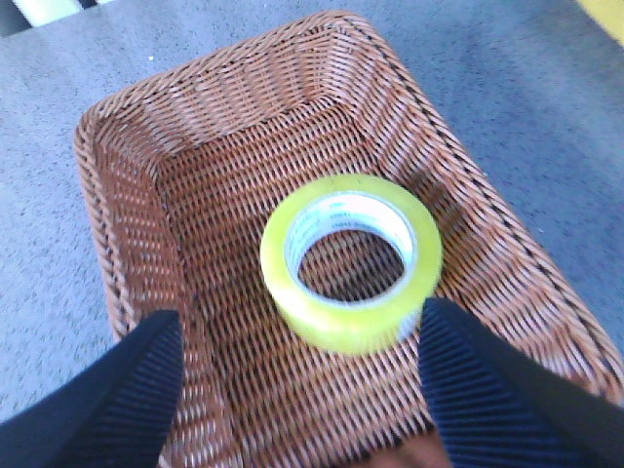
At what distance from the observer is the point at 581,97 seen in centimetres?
40.2

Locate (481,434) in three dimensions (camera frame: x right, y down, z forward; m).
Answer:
(0.030, 0.039, 0.086)

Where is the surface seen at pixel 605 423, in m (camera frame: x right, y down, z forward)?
(0.041, 0.029, 0.066)

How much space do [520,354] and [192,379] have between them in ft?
0.811

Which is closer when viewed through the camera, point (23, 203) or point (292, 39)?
point (292, 39)

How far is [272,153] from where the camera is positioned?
39.5 centimetres

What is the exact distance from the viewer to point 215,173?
391 millimetres

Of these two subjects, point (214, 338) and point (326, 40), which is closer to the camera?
point (214, 338)

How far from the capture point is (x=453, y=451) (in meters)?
0.096

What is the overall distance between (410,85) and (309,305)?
175 millimetres

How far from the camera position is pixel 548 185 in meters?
0.367

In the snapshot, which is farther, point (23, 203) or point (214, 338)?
point (23, 203)

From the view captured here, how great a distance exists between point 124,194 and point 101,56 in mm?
214

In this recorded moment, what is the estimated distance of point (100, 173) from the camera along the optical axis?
0.343 meters

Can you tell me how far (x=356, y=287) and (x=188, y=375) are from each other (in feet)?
0.406

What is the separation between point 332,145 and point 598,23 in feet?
0.882

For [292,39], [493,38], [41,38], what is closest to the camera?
[292,39]

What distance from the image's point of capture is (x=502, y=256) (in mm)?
293

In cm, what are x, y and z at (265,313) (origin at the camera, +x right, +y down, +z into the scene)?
(-3.3, 7.0, 33.2)

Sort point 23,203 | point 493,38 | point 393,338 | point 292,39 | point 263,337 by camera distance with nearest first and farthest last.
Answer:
point 393,338
point 263,337
point 292,39
point 23,203
point 493,38

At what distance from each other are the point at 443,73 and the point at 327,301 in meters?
0.258

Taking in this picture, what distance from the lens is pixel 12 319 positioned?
0.364m

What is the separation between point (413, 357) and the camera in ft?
1.012
